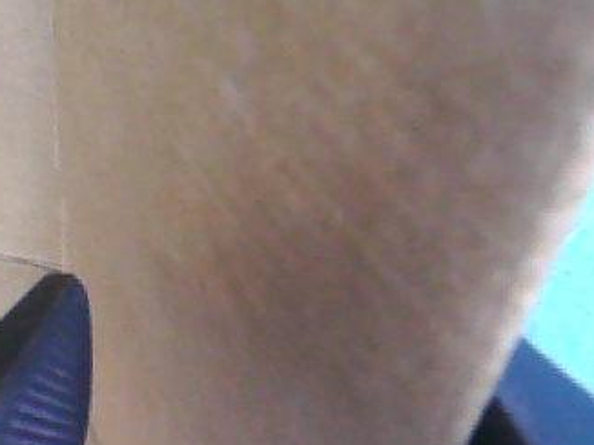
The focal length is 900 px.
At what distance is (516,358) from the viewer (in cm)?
10.0

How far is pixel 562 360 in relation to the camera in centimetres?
25.1

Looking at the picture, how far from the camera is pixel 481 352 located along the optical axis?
9.4 centimetres

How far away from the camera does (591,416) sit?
0.293ft

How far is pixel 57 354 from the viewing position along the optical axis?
0.338 ft

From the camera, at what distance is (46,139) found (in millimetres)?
239

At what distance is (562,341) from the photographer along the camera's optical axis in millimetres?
250

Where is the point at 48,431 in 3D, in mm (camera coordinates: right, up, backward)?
(-27, -23, -101)

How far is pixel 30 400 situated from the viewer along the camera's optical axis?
9.4 centimetres

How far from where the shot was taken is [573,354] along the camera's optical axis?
0.823ft
